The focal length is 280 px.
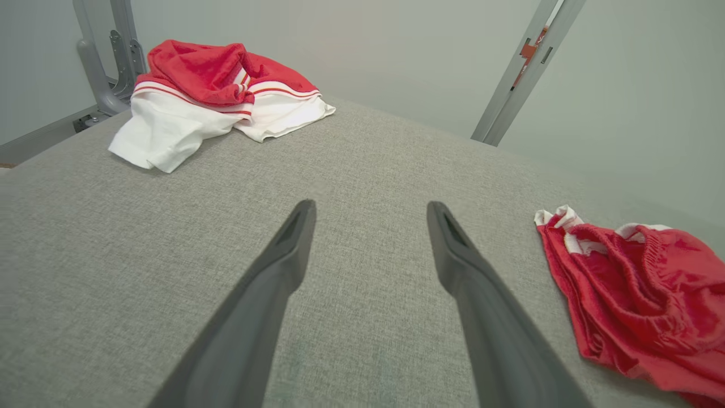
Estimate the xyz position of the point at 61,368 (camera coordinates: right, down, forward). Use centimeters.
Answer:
(-14.7, 8.5, 12.5)

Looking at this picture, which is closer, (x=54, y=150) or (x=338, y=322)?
(x=338, y=322)

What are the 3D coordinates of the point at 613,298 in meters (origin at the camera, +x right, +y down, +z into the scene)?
(0.193, 0.079, 0.202)

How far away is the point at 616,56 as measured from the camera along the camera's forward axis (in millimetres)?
554

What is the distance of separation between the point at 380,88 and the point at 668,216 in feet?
1.950

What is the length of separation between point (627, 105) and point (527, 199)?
553 millimetres

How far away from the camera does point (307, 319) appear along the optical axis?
164 mm

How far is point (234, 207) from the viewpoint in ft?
0.694

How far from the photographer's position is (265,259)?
77mm

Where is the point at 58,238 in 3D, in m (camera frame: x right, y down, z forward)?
(-0.194, 0.028, 0.167)

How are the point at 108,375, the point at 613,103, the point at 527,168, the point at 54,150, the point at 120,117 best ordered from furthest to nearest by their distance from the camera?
the point at 613,103 > the point at 527,168 > the point at 120,117 > the point at 54,150 > the point at 108,375

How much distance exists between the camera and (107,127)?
266mm

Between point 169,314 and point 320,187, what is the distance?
139 mm

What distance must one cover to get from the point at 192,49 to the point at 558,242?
45.2 centimetres

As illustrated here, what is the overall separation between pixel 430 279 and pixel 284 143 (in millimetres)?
195

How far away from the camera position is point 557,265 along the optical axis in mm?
229

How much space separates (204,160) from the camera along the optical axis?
0.801 ft

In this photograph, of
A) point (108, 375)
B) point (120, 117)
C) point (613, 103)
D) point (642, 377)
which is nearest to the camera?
point (108, 375)

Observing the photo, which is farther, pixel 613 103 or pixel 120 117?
pixel 613 103

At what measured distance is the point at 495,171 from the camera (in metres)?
0.342

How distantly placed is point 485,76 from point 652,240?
52.8 centimetres

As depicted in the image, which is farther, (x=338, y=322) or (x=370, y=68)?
(x=370, y=68)

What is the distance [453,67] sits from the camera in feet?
2.087
